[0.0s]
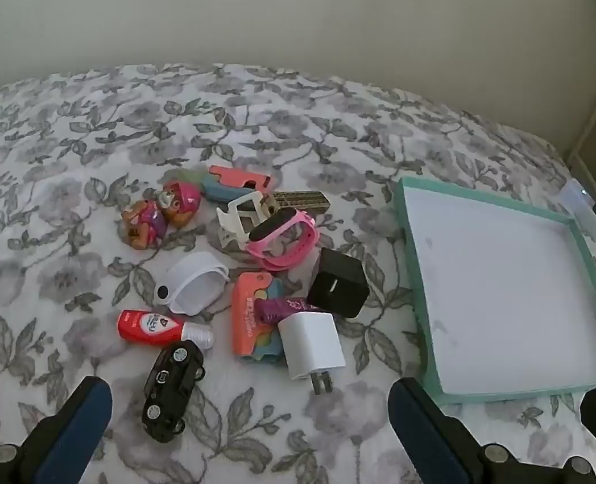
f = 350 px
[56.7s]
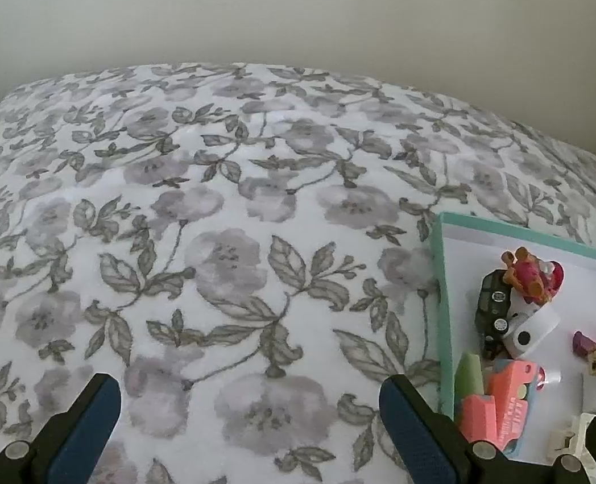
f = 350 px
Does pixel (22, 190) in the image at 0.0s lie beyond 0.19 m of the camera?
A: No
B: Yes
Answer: B: Yes
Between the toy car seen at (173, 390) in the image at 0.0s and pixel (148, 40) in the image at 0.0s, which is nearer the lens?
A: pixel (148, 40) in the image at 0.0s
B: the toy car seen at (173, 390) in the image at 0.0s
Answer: B: the toy car seen at (173, 390) in the image at 0.0s
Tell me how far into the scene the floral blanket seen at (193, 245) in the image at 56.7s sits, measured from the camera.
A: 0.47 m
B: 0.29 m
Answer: B: 0.29 m
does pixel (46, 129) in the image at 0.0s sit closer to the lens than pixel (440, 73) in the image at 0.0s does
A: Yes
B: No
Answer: A: Yes
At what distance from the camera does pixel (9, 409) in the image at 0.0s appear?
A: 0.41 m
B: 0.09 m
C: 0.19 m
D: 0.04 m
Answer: C: 0.19 m
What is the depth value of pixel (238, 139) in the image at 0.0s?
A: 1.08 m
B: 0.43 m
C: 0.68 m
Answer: B: 0.43 m
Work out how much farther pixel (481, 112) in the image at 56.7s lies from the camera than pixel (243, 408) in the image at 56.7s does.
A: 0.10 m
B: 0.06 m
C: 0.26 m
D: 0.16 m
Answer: C: 0.26 m
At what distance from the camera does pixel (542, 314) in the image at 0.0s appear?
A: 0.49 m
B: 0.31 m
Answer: B: 0.31 m
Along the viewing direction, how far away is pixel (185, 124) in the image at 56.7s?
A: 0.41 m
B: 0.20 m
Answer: A: 0.41 m
